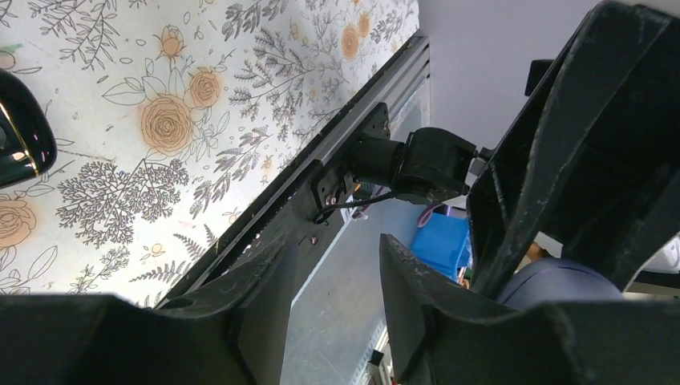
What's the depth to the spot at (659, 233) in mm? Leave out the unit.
117
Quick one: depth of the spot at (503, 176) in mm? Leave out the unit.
163
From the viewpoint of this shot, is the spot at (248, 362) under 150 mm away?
Yes.
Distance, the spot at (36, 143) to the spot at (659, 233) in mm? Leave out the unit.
262
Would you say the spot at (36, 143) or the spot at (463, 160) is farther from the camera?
spot at (463, 160)
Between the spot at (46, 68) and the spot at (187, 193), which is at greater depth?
spot at (187, 193)
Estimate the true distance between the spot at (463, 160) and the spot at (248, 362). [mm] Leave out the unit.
373
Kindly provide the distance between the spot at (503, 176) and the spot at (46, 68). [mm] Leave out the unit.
238
